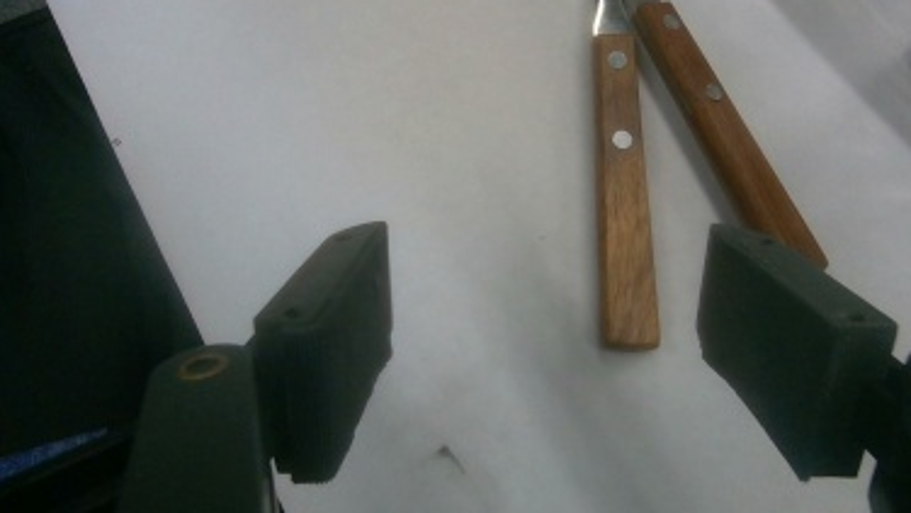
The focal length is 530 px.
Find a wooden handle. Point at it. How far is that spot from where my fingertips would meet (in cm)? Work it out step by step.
Where the fingertips would meet: pixel (539, 252), depth ~ 11.2 cm
Wooden handle: pixel (756, 193), depth ~ 15.3 cm
Forward = object depth - fingertip depth = 15.3 - 11.2 = 4.1 cm
Right of the fingertips ~ 6.7 cm
Down from the fingertips ~ -1.5 cm
Straight-line distance = sqrt(forward**2 + right**2 + down**2) = sqrt(4.1**2 + 6.7**2 + (-1.5)**2) = 8.0 cm
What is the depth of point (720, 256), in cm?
9.1
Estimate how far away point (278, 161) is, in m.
0.172
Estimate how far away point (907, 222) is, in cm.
16.2
